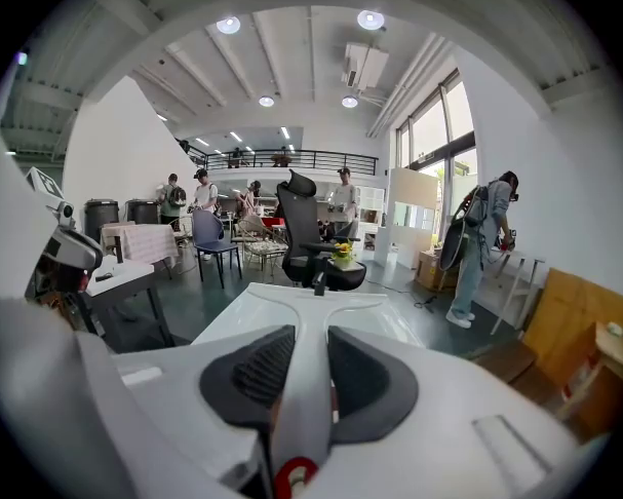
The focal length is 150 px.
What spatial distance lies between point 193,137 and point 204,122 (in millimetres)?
816

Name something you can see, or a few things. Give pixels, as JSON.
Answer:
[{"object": "squeegee", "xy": [313, 325]}]

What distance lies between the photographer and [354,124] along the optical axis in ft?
17.086

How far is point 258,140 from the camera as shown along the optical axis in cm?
560.9

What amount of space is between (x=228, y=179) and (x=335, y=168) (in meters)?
4.514

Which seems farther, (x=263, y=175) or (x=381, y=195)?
(x=263, y=175)

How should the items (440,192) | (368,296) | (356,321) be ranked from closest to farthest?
1. (356,321)
2. (368,296)
3. (440,192)

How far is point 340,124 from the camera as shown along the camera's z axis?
17.159 feet

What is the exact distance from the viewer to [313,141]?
5.463m

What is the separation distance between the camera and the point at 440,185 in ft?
8.864

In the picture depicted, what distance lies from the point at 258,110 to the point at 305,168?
322.8 cm

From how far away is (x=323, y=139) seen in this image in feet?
17.856

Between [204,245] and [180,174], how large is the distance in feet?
10.953

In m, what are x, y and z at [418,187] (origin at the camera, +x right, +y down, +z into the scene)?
(2.046, -1.196, 2.507)

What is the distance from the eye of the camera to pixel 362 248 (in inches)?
171.54

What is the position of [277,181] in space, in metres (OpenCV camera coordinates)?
(-1.361, -2.740, 5.849)

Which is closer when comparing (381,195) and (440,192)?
(440,192)

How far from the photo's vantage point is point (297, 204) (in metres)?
1.148
